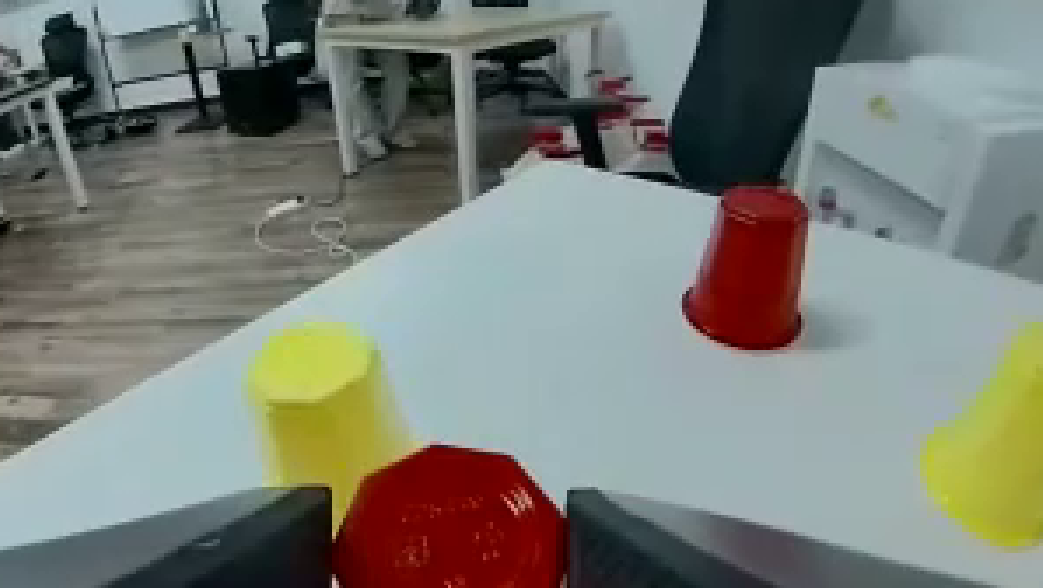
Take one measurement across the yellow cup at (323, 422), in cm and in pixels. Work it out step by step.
Actual size ≈ 4.7 cm
Edges: (268, 445), (391, 395)
Size in pixels = √((391 − 268)² + (445 − 395)²) = 133 px
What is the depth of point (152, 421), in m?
0.262
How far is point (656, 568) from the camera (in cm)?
6.5
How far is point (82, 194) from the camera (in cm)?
271.5
